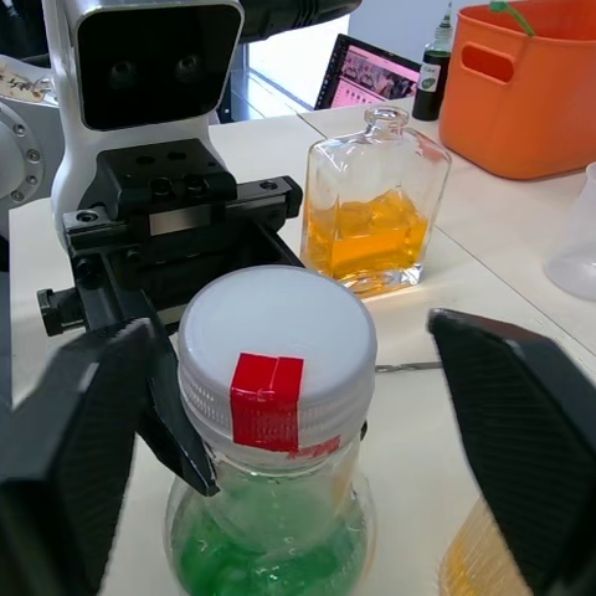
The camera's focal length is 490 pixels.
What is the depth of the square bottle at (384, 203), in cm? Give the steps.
Real size ≈ 9.9 cm
Edges: (305, 181), (434, 218)
Size in pixels = √((434 − 305)² + (218 − 181)²) = 134 px
Depth = focal length × real size ÷ size in pixels = 490 × 9.9 ÷ 134 = 36.2 cm
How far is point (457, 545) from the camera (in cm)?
21.9
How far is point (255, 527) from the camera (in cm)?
10.3
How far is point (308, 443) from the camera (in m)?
0.078
